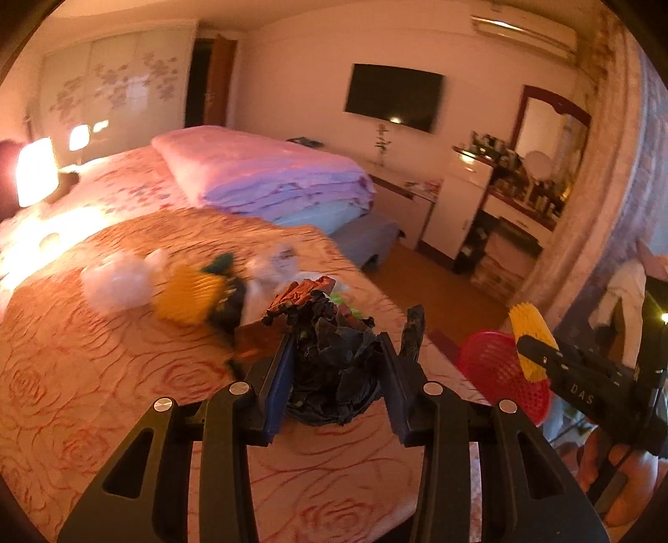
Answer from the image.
<question>What depth would a depth sensor at the camera report for the basket at pixel (496, 372) (feet)? Return JSON.</question>
<answer>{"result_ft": 1.3}</answer>
<question>nearer the camera? the white cabinet at pixel (463, 201) or the surface at (395, 149)
Return JSON.</question>
<answer>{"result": "white cabinet at pixel (463, 201)"}</answer>
<question>farther from camera: the surface at (379, 103) than the surface at (468, 235)? Return JSON.</question>
<answer>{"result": true}</answer>
<question>distance camera the surface at (296, 84)
Answer in feet. Return JSON.</question>
<answer>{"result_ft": 8.0}</answer>
<question>How far would I have to move to get from the white cabinet at pixel (463, 201) to the surface at (468, 235) in a straight line (feet)? Return JSON.</question>
<answer>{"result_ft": 0.8}</answer>
<question>distance camera the surface at (299, 100)
Answer in feet. Return JSON.</question>
<answer>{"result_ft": 8.2}</answer>
